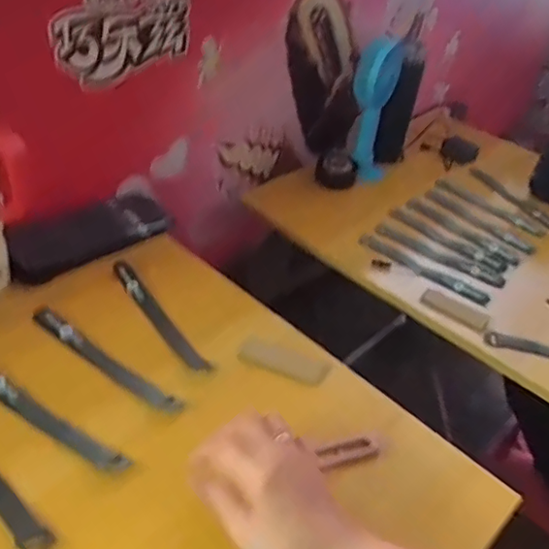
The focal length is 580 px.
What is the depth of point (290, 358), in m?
0.577
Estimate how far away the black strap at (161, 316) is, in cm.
63.0
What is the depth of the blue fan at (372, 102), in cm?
92.5
